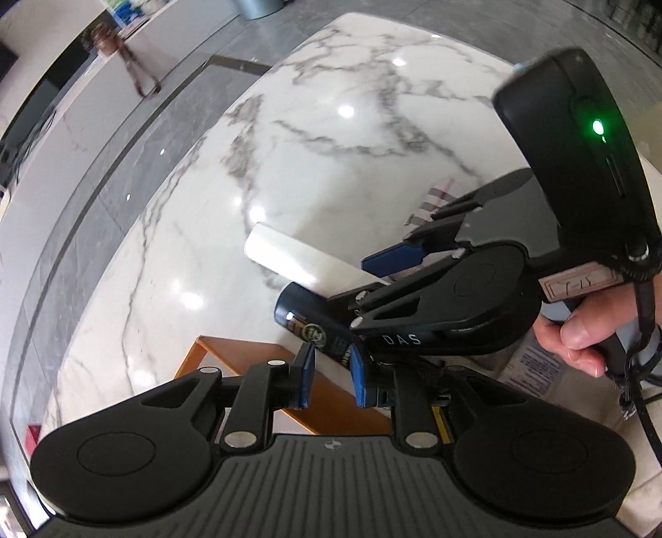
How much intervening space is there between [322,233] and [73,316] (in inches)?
48.70

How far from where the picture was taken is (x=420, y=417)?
0.069m

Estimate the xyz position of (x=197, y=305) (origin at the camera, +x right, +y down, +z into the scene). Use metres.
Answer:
(-0.135, 0.029, 0.285)

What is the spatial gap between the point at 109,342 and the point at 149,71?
4.300ft

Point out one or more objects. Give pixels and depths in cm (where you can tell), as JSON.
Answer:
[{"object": "white box", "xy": [289, 257], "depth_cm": 19.9}, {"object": "dark box", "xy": [306, 318]}, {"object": "orange box", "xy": [248, 355]}]

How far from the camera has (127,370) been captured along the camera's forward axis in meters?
0.292

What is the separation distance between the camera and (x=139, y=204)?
35.68 inches

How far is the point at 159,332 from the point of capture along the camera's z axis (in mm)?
291

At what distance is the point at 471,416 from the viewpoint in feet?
0.219

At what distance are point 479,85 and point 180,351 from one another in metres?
0.430

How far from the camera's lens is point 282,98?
12.45 inches

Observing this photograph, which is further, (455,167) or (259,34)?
(259,34)

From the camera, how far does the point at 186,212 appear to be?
0.312 meters

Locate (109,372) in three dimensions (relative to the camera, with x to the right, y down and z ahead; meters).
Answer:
(-0.282, 0.120, 0.299)

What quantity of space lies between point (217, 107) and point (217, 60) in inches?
12.81

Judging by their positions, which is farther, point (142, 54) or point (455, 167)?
point (142, 54)

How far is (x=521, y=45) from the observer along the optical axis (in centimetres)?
77.1

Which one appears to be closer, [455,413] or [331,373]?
[455,413]
